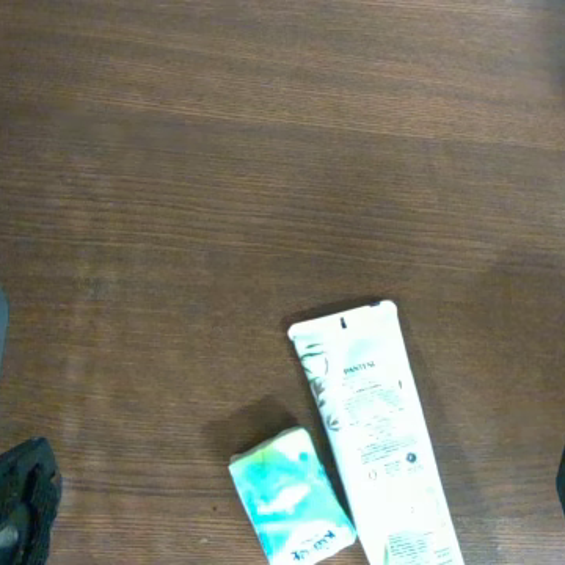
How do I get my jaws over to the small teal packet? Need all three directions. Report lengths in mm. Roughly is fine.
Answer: left 8mm, then down 186mm, then forward 140mm
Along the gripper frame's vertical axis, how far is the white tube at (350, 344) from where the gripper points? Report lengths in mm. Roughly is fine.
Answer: down 111mm
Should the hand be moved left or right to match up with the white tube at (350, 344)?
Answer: right
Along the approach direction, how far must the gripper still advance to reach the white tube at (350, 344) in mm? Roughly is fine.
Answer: approximately 214mm
